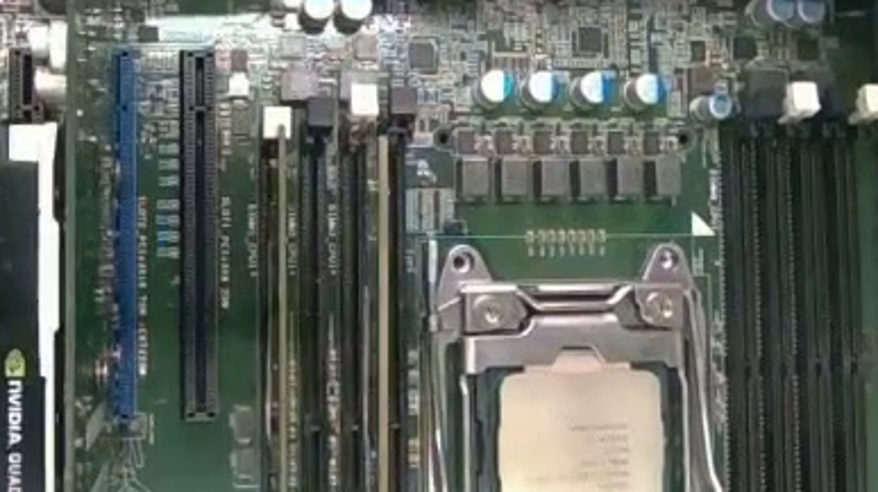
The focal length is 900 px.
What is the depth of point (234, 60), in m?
0.229
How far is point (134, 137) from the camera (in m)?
0.225
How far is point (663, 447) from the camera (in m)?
0.230
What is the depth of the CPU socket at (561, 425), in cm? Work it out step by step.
Physical size ≈ 7.6 cm
Edges: (425, 425), (708, 425)
Size in pixels = 708 − 425 = 283 px
Distance from the camera = focal length × physical size ÷ size in pixels = 900 × 7.6 ÷ 283 = 24.2 cm
